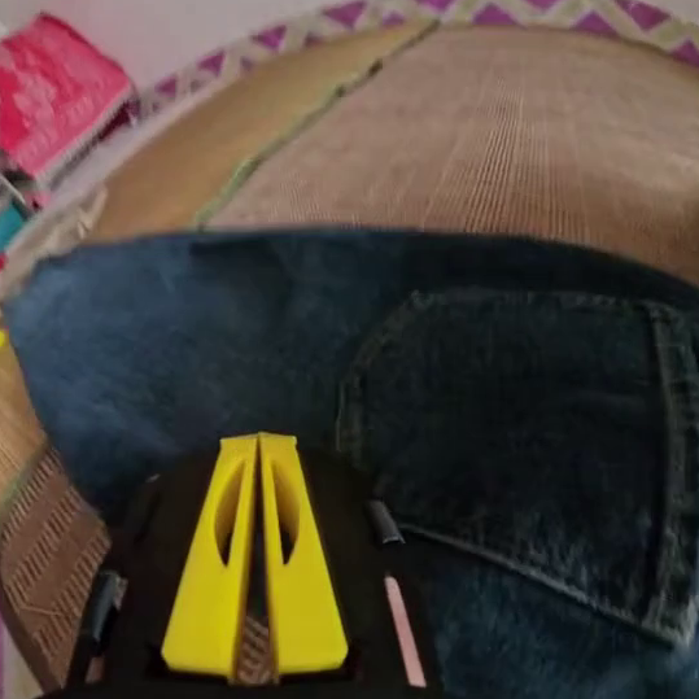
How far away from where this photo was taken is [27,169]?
2056 mm

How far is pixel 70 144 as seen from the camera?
2.27 metres

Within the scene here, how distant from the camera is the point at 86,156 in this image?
8.034 feet

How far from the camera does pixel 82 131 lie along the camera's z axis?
2313mm
